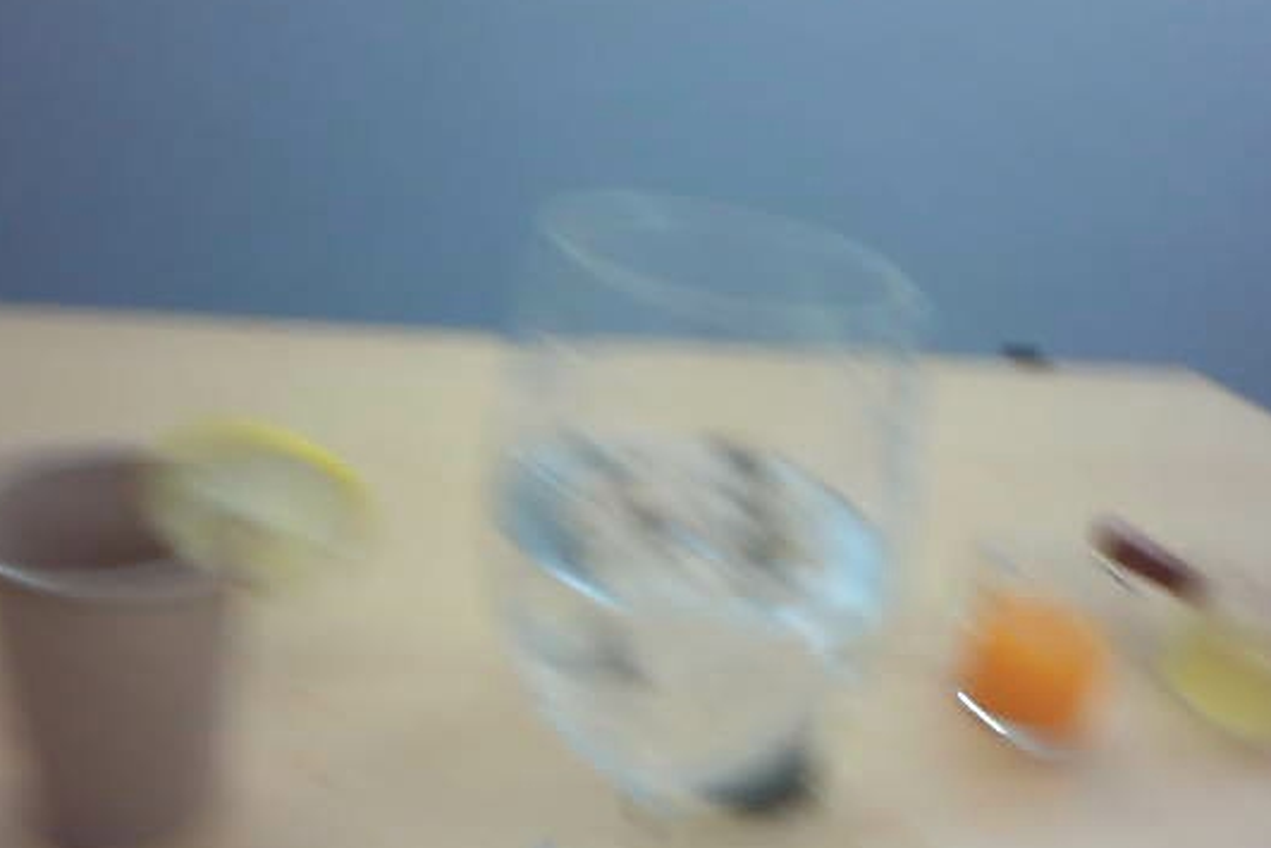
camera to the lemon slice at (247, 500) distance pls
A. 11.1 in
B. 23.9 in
A

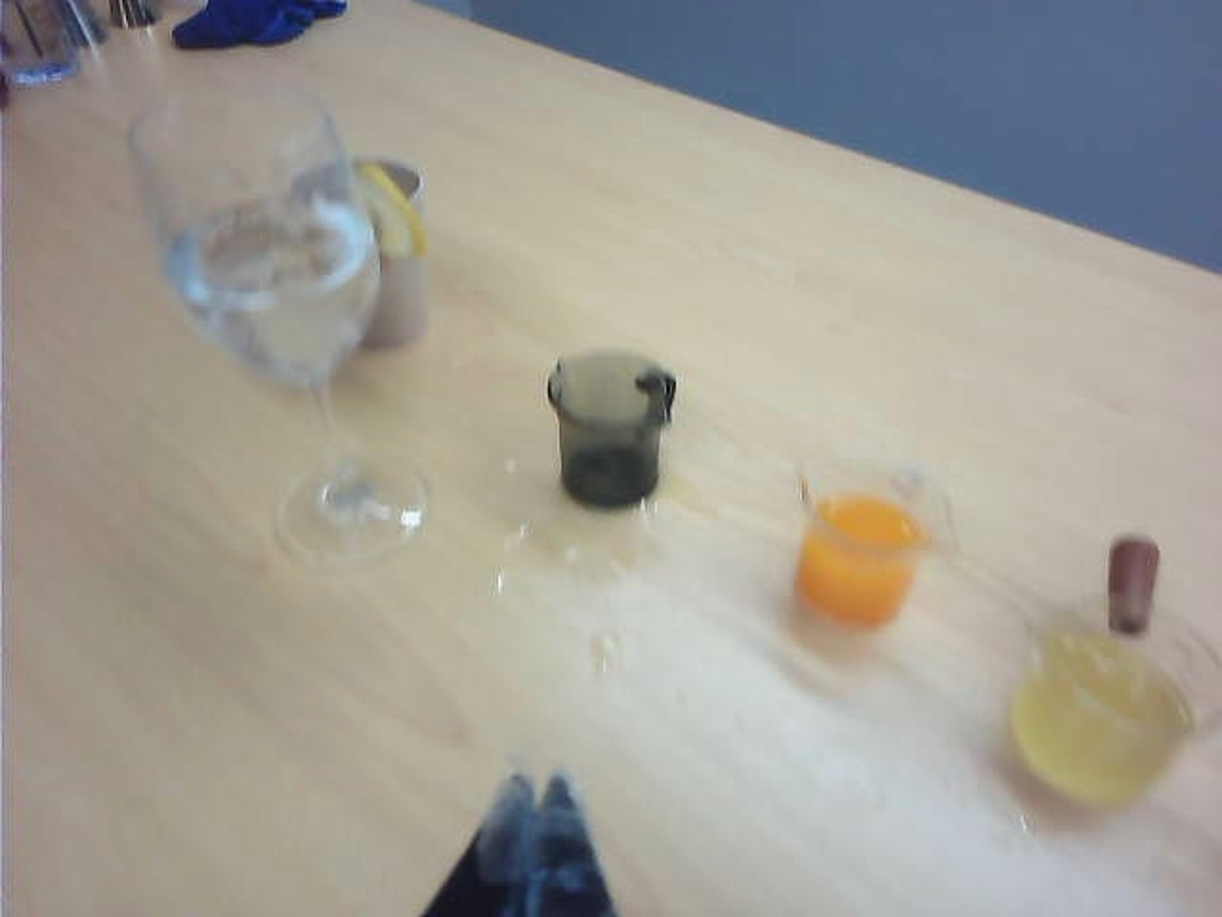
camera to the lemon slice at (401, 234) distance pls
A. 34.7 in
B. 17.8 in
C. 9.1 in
B

